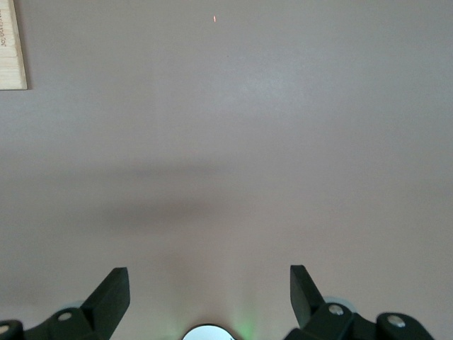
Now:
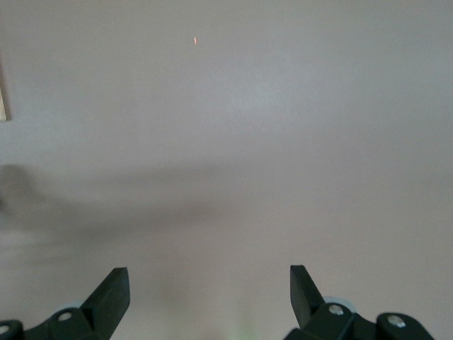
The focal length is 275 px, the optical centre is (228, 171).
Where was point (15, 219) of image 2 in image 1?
[31, 186]
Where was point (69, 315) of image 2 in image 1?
on the gripper
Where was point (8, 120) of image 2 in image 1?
[28, 89]
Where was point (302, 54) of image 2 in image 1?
[318, 38]
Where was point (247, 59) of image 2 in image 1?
[264, 40]
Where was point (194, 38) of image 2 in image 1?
[213, 17]
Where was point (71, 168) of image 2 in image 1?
[88, 138]
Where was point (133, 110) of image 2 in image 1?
[150, 85]
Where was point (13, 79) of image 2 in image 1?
[35, 48]
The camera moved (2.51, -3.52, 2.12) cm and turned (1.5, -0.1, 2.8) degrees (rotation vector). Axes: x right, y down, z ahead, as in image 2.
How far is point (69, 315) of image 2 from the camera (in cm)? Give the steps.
In image 1: it moves with the camera, so can't triangulate
Depth by eye ≈ 10.4 cm
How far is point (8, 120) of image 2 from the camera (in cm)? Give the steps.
In image 1: (28, 89)
Lens distortion: small
Corrected for the turn = (28, 89) rotated by (-1.5, 0.1, -2.8) degrees = (27, 107)
Parallax in x = 27 - 8 = 19 px
Pixels from centre = 27 - 228 = -201 px
Depth = (focal length × move right - pixels from centre × move ahead) / parallax = (275 × 2.51 - (-201) × 2.12) / 19 = (690.25 - (-426.12)) / 19 = 1116.37 / 19 = 58.8 cm
